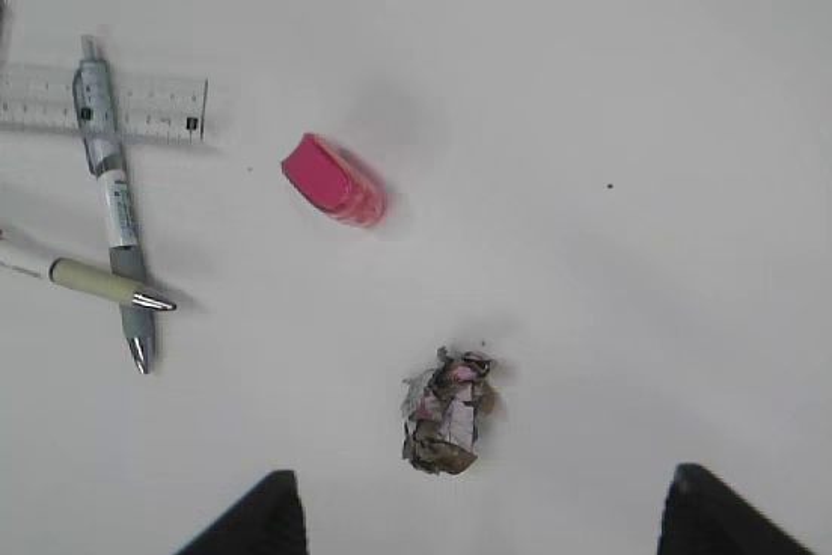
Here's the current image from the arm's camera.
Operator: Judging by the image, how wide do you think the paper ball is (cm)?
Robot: 3.7 cm
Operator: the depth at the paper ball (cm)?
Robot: 28.7 cm
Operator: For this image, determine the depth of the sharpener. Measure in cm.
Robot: 27.6 cm
